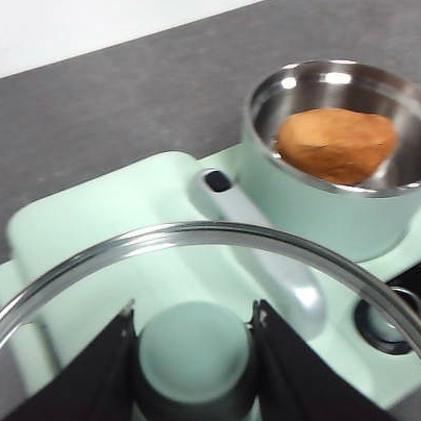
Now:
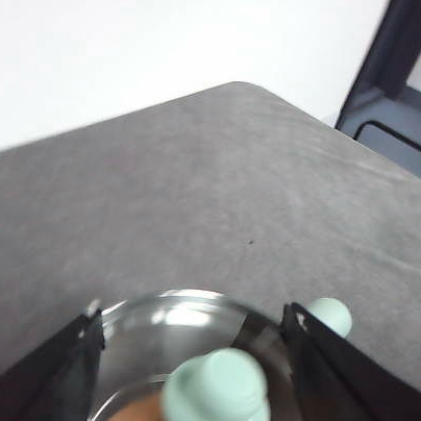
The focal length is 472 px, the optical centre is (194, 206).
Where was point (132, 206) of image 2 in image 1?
[310, 54]
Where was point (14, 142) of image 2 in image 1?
[219, 10]
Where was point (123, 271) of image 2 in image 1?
hidden
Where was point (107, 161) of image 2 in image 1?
[291, 22]
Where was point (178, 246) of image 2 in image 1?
hidden
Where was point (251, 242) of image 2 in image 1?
[414, 81]
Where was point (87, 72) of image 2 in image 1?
out of view
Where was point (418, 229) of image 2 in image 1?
out of view
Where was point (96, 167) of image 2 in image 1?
[281, 26]
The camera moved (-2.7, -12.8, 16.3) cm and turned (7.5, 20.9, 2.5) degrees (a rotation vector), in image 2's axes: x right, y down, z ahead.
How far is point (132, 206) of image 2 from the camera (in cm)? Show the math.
In image 1: (310, 54)
Lens distortion: small
With the camera's turn undone = (310, 54) rotated by (-7.5, -20.9, -2.5) degrees = (129, 122)
Shift in y = 122 - 206 = -84 px
Pixels from centre = 122 - 206 = -84 px
Depth = (focal length · move down - pixels from centre · move ahead) / shift = (472 · (-12.8) - (-84) · 16.3) / (-84) = (-6041.6 - (-1369.2)) / (-84) = -4672.4 / (-84) = 55.6 cm
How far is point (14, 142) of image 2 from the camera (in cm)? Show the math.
In image 1: (219, 10)
Lens distortion: small
With the camera's turn undone = (219, 10) rotated by (-7.5, -20.9, -2.5) degrees = (37, 75)
Shift in y = 75 - 142 = -67 px
Pixels from centre = 75 - 206 = -131 px
Depth = (focal length · move down - pixels from centre · move ahead) / shift = (472 · (-12.8) - (-131) · 16.3) / (-67) = (-6041.6 - (-2135.3)) / (-67) = -3906.3 / (-67) = 58.3 cm
